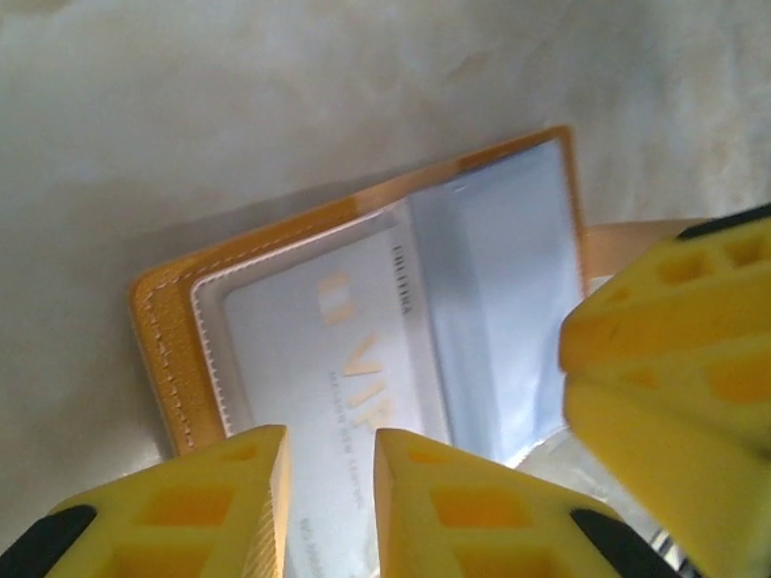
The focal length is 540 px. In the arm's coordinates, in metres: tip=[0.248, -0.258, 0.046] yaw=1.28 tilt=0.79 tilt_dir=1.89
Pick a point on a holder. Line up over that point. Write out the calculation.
Holder: at (174, 337)
Where the gripper would land: (258, 418)
Offset right in the image ≈ -0.017 m
Offset up in the image ≈ 0.019 m
Image right, in the arm's axes = (cos(yaw), sin(yaw)) = (cos(1.28), sin(1.28)) = (0.287, 0.958)
Image up, in the arm's axes = (-sin(yaw), cos(yaw)) = (-0.958, 0.287)
Move = offset right · image right + offset up · image up = -0.017 · (0.287, 0.958) + 0.019 · (-0.958, 0.287) = (-0.023, -0.011) m
New position = tip + move = (0.248, -0.258) + (-0.023, -0.011) = (0.225, -0.269) m
Distance to move = √((-0.023)² + (-0.011)²) = 0.025 m
Already lined up (within 0.02 m)? 0.025 ≥ 0.02, so no
